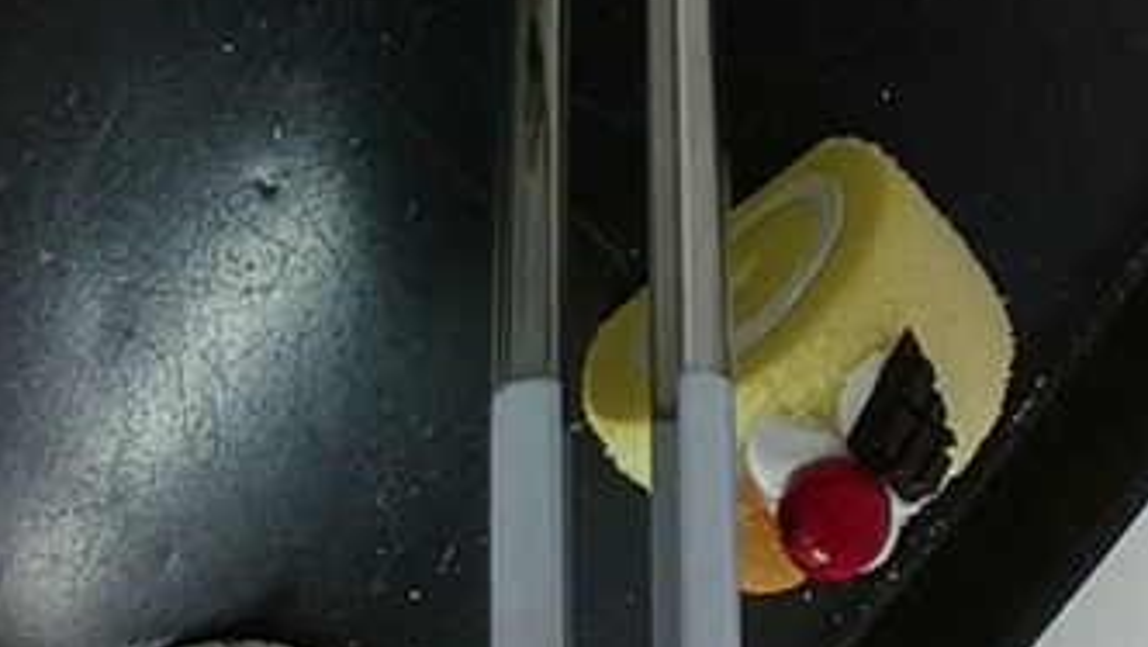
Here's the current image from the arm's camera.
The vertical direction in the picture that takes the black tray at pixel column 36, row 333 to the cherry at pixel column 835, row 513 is down.
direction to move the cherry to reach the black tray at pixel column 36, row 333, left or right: left
